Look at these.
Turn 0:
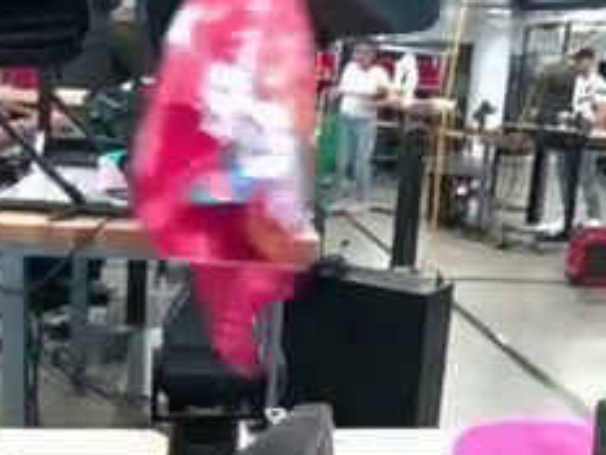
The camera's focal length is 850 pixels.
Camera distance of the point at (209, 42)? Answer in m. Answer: 0.11
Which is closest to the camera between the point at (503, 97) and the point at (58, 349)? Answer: point at (58, 349)
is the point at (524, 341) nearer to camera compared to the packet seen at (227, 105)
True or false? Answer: False
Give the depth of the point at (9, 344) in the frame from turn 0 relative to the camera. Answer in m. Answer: 2.16
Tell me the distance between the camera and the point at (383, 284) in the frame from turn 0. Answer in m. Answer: 2.93
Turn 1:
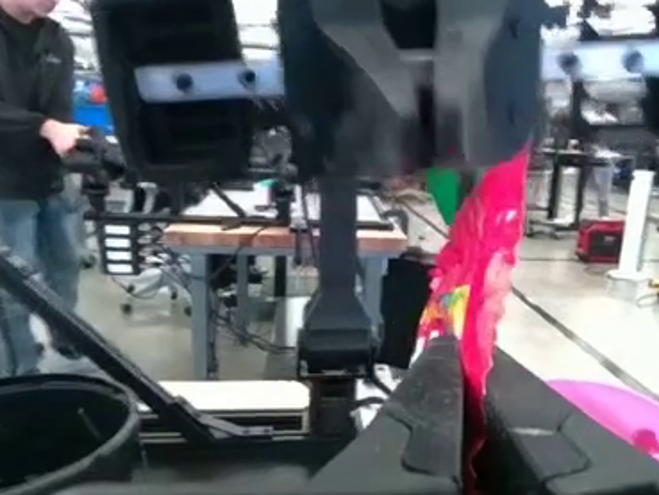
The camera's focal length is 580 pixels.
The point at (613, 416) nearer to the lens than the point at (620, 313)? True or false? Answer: True
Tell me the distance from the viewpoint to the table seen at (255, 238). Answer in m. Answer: 2.25
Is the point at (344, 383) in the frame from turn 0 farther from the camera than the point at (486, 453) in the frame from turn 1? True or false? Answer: True
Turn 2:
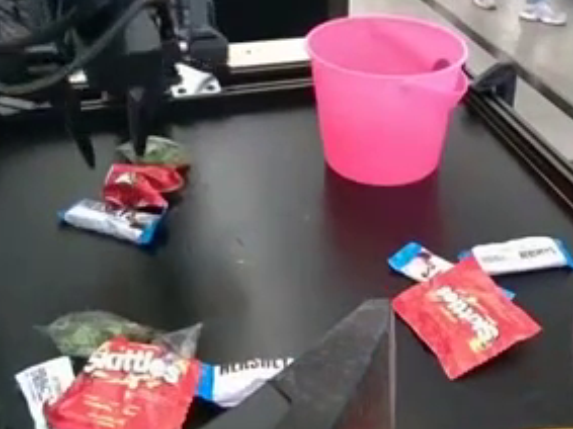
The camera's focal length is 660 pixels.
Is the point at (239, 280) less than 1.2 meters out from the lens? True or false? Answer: True
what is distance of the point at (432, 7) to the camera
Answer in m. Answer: 3.58
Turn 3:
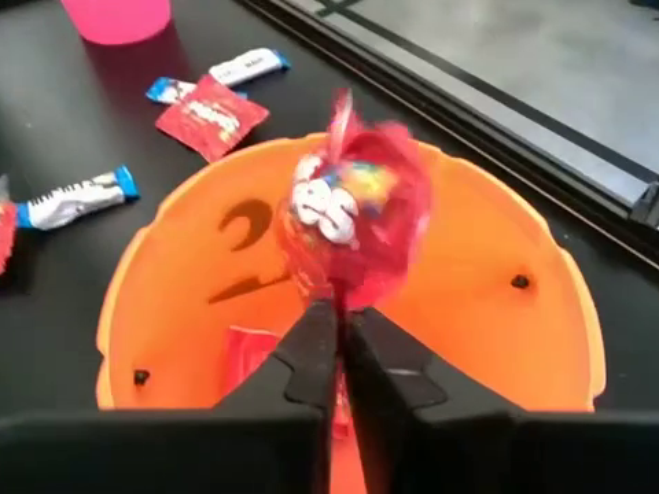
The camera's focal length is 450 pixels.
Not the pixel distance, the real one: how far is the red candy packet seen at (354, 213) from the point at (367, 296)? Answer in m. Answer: 0.02
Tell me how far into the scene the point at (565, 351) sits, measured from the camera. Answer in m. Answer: 0.17
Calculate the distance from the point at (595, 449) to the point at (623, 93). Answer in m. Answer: 2.33
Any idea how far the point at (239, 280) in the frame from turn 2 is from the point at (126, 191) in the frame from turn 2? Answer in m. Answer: 0.14
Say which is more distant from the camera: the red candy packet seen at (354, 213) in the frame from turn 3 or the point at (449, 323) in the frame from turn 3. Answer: point at (449, 323) in the frame from turn 3
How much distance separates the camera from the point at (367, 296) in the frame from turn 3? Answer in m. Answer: 0.11
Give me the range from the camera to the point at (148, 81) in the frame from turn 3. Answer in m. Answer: 0.45
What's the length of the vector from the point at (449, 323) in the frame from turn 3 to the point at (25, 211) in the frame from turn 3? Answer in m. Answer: 0.32
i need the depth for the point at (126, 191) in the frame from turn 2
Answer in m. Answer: 0.59
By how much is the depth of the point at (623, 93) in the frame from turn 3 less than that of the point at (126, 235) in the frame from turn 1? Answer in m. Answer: 0.39
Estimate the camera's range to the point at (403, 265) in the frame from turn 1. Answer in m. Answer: 2.93
